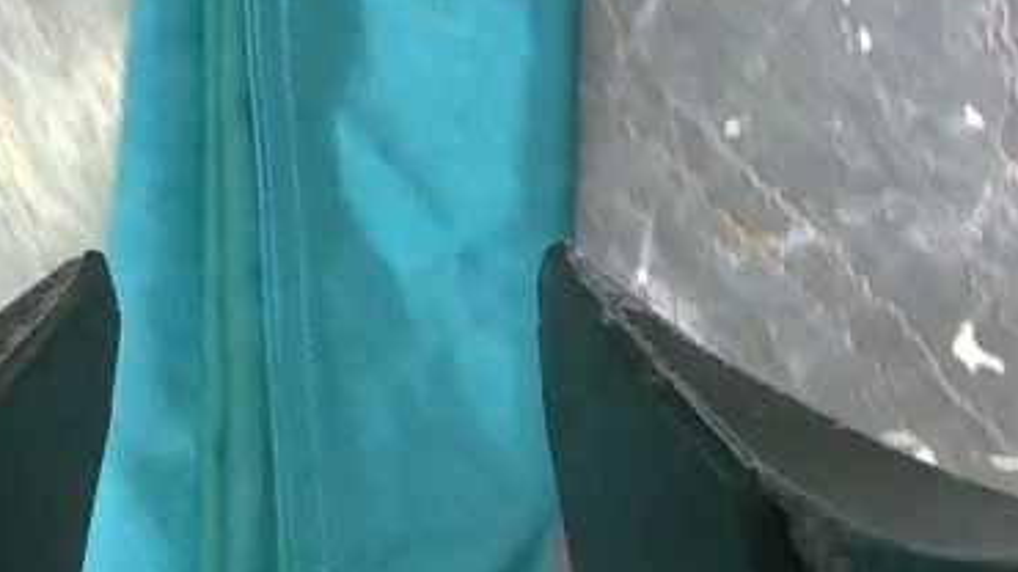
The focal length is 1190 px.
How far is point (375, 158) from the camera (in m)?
0.23
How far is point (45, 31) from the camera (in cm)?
24.3
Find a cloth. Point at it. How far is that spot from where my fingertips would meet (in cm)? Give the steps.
Where the fingertips would meet: at (325, 281), depth ≈ 15.0 cm
Cloth: at (323, 512), depth ≈ 20.7 cm
Forward = object depth - fingertip depth = 20.7 - 15.0 = 5.7 cm
Right of the fingertips ≈ -0.1 cm
Down from the fingertips ≈ 4.7 cm
Distance = √(forward² + right² + down²) = √(5.7² + (-0.1)² + 4.7²) = 7.4 cm
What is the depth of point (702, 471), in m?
0.08
